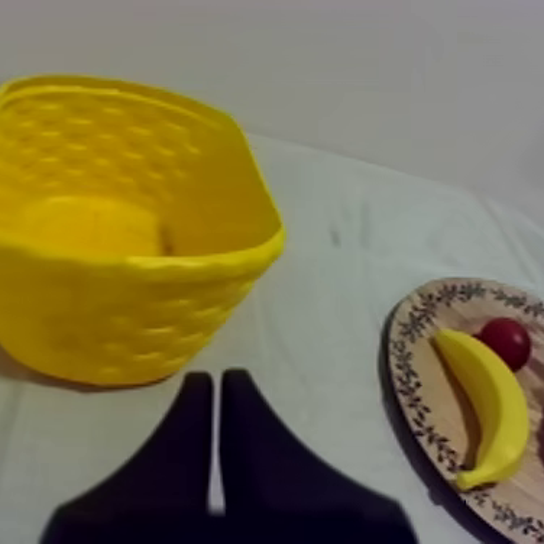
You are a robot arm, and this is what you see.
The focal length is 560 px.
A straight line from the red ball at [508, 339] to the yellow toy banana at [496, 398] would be 7.0 centimeters long.
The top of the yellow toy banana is 4.0 centimeters above the table.
